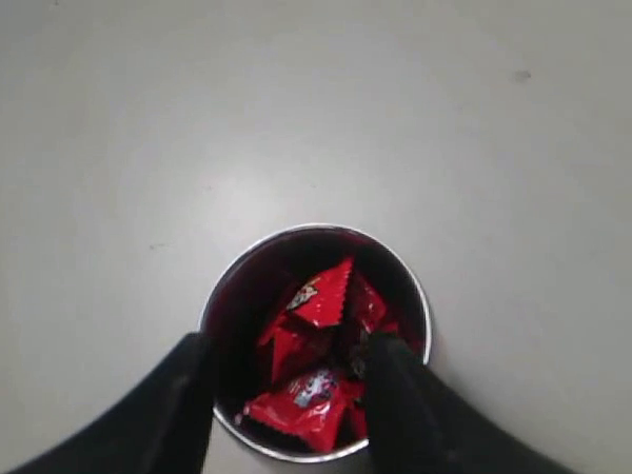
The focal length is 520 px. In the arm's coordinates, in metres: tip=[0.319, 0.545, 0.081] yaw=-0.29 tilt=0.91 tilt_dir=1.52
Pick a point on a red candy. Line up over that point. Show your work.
Red candy: at (308, 410)
Where the gripper would land: (320, 396)
Gap right in the picture ~ -0.003 m
Gap up in the picture ~ -0.003 m
Picture right, in the arm's axes = (cos(yaw), sin(yaw)) = (cos(-0.29), sin(-0.29)) = (0.958, -0.286)
Picture up, in the arm's axes = (-sin(yaw), cos(yaw)) = (0.286, 0.958)
Move = gap right * picture right + gap up * picture up = -0.003 * (0.958, -0.286) + (-0.003) * (0.286, 0.958) = (-0.004, -0.002) m
New position = tip + move = (0.319, 0.545) + (-0.004, -0.002) = (0.315, 0.543) m
Length of the move = sqrt((-0.004)**2 + (-0.002)**2) = 0.004 m
Already lined up (within 0.02 m)? 0.004 < 0.02, so yes
